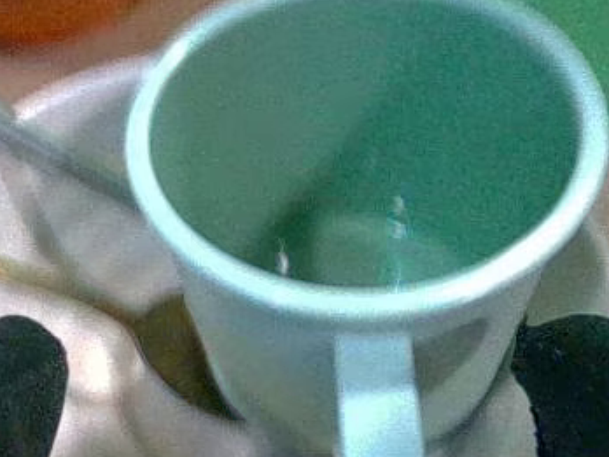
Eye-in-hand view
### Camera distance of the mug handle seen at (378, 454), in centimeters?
About 10.5 centimeters

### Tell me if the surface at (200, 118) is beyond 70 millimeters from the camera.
Yes

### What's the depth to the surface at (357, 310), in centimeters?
About 10.8 centimeters

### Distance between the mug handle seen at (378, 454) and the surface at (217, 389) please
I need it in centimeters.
About 8.1 centimeters

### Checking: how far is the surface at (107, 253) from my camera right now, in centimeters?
About 18.8 centimeters

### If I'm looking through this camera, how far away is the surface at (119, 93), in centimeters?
About 17.8 centimeters

